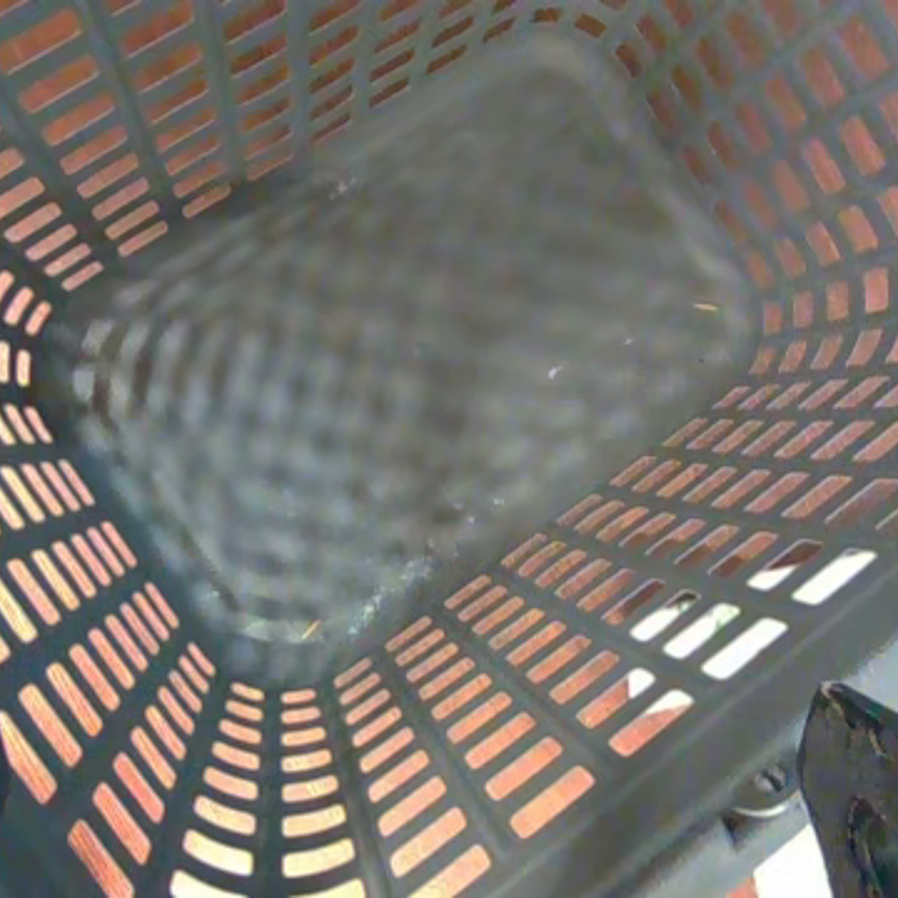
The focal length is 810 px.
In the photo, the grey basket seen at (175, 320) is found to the left of the gripper.
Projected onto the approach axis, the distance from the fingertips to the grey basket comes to 33 centimeters.
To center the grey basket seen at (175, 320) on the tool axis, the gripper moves 12 centimeters to the left and 5 centimeters down.
